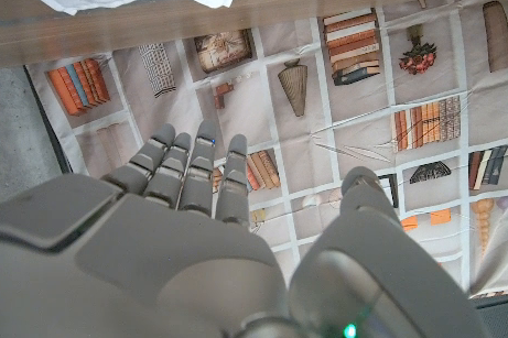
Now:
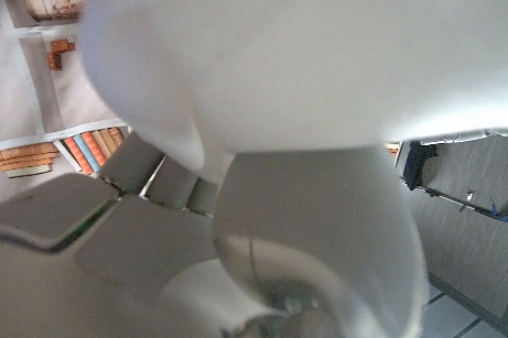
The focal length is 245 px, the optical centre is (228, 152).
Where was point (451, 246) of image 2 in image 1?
out of view
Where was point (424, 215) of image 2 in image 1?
out of view
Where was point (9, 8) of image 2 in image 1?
[190, 68]
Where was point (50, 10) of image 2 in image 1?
[215, 63]
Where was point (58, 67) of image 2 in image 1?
[222, 106]
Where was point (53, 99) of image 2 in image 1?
[218, 132]
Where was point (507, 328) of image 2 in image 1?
out of view
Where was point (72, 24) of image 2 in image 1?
[230, 70]
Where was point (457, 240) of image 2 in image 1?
out of view
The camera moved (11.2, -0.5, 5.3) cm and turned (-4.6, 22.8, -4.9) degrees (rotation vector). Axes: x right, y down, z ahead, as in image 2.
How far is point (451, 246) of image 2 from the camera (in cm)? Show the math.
Same point in image 1: out of view, so can't triangulate
Depth by eye ≈ 233.7 cm
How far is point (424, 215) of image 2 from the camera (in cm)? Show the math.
Same point in image 1: out of view, so can't triangulate
Depth by eye ≈ 246.7 cm
